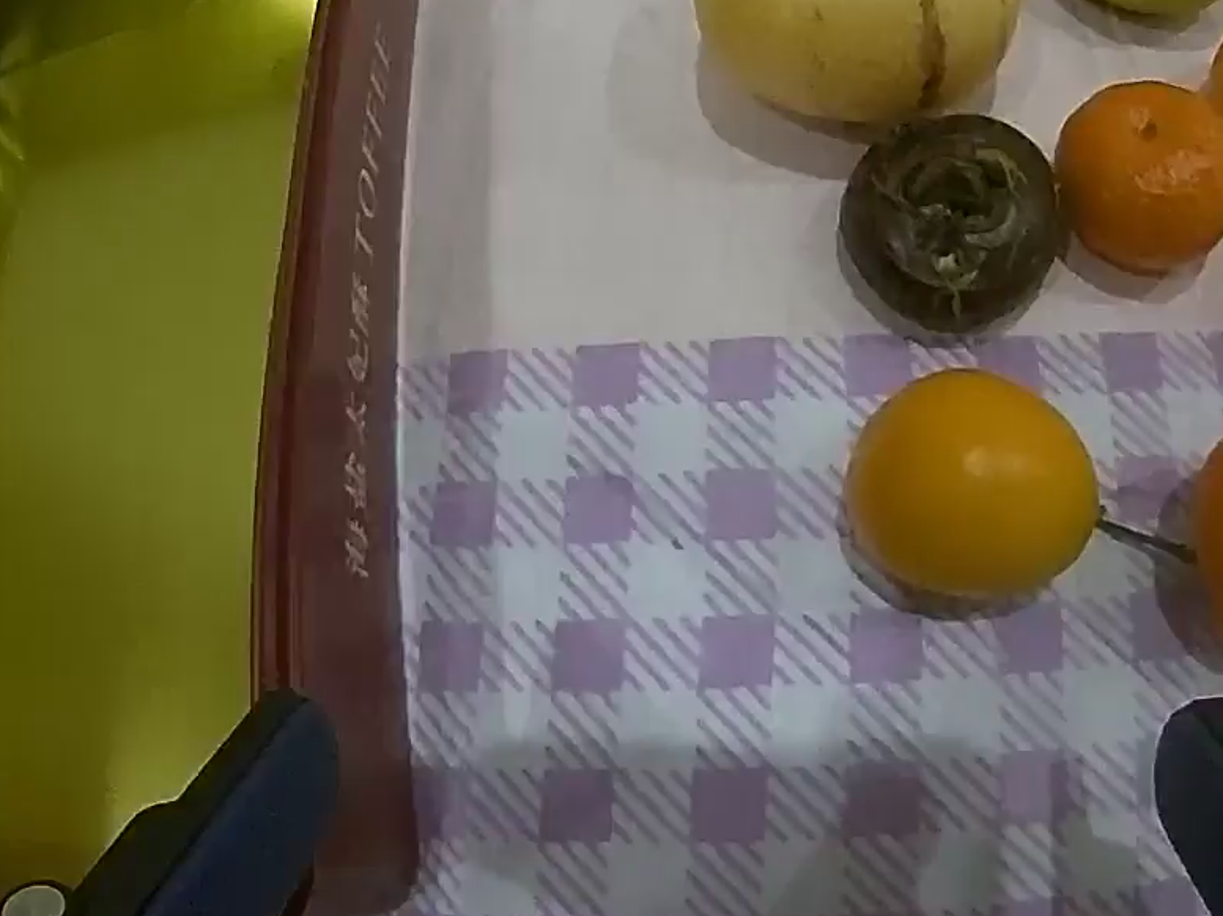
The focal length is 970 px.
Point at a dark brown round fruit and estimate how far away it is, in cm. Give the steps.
Location: (954, 216)
Edges: (888, 135), (1022, 304)
Size in the image = sqrt((1022 - 888)^2 + (304 - 135)^2) = 216 px
True size ≈ 4.0 cm
Depth = focal length * true size / size in the image = 970 * 4.0 / 216 = 18.0 cm
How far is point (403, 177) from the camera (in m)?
0.203
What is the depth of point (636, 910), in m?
0.146
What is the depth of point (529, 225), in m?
0.195
